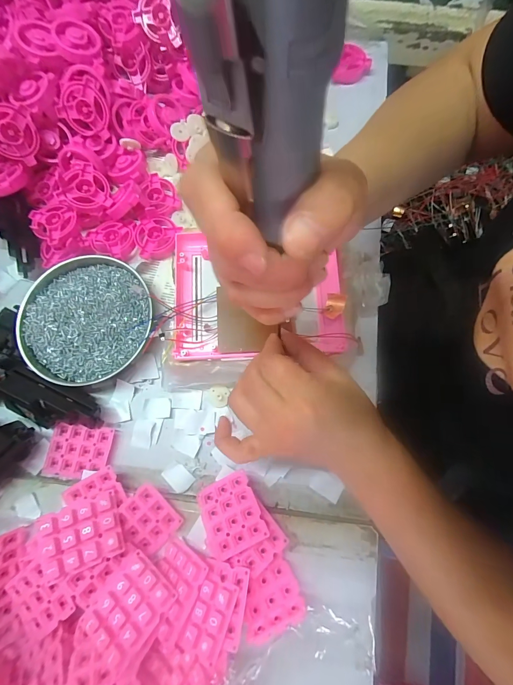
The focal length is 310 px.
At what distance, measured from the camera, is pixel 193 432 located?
31.1 cm

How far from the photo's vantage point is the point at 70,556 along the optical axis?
0.241m

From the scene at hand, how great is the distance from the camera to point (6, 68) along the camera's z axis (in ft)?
1.061

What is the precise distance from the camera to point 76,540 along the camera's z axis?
24.7 centimetres

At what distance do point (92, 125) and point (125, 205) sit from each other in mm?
111

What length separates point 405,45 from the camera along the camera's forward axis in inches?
16.97

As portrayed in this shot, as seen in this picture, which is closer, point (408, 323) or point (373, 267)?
point (373, 267)

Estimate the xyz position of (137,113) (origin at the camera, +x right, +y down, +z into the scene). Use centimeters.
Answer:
(-14.2, -27.4, 36.9)

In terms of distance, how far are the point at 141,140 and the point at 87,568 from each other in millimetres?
436

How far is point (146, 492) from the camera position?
0.916ft

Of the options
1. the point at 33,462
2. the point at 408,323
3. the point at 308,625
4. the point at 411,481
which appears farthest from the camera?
the point at 408,323

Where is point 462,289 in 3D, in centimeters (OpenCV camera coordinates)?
(26.6, -6.9, 39.7)

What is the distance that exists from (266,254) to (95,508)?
268 mm

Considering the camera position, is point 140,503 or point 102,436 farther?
point 102,436

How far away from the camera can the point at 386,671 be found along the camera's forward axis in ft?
2.663

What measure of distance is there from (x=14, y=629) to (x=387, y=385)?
0.446 m

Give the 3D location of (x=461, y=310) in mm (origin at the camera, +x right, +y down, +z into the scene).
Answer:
(265, -41, 398)

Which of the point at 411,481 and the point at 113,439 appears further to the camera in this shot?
the point at 113,439

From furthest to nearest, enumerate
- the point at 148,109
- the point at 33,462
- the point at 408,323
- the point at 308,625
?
the point at 408,323 > the point at 148,109 > the point at 33,462 > the point at 308,625

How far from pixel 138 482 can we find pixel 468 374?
402 mm

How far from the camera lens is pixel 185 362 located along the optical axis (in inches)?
11.61

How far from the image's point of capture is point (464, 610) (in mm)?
225

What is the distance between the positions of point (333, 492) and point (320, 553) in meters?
0.052
